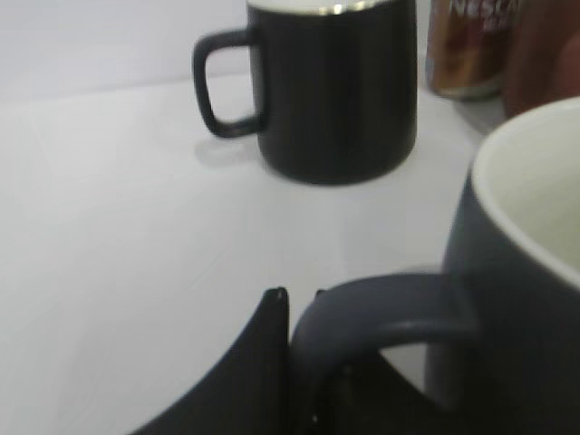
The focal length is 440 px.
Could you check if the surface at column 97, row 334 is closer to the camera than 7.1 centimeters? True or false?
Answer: False
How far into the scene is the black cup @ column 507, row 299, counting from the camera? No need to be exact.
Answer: 7 centimeters
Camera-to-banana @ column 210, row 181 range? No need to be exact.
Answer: Not in view
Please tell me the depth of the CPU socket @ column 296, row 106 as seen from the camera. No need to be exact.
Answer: CPU socket not visible
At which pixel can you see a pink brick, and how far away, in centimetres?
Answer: No pink brick visible
